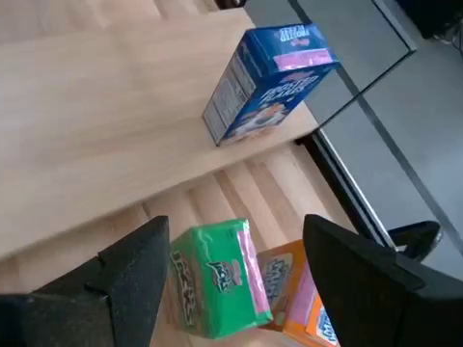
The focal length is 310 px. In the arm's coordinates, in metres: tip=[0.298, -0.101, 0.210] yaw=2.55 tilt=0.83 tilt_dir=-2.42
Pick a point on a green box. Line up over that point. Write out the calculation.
Green box: pixel (219, 280)
Spot straight below the gripper: (166, 281)
Gap right in the image ≈ 0.022 m
Gap up in the image ≈ -0.006 m
Image right, in the arm's axes = (cos(yaw), sin(yaw)) = (cos(2.55), sin(2.55)) = (-0.830, 0.558)
Image up, in the arm's axes = (-sin(yaw), cos(yaw)) = (-0.558, -0.830)
Move = gap right × image right + gap up × image up = 0.022 × (-0.830, 0.558) + (-0.006) × (-0.558, -0.830) = (-0.015, 0.017) m
Goal = tip + move = (0.298, -0.101) + (-0.015, 0.017) = (0.283, -0.084) m
Length of the move = √((-0.015)² + 0.017²) = 0.023 m
Lined up already (within 0.02 m)? 0.023 ≥ 0.02, so no
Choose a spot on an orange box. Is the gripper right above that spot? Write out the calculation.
Orange box: pixel (283, 288)
Spot straight below the gripper: (166, 281)
Gap right in the image ≈ 0.079 m
Gap up in the image ≈ -0.008 m
Image right, in the arm's axes = (cos(yaw), sin(yaw)) = (cos(2.55), sin(2.55)) = (-0.830, 0.558)
Image up, in the arm's axes = (-sin(yaw), cos(yaw)) = (-0.558, -0.830)
Move = gap right × image right + gap up × image up = 0.079 × (-0.830, 0.558) + (-0.008) × (-0.558, -0.830) = (-0.061, 0.051) m
Goal = tip + move = (0.298, -0.101) + (-0.061, 0.051) = (0.237, -0.050) m
Length of the move = √((-0.061)² + 0.051²) = 0.080 m
Lined up (within 0.02 m)? 0.080 ≥ 0.02, so no
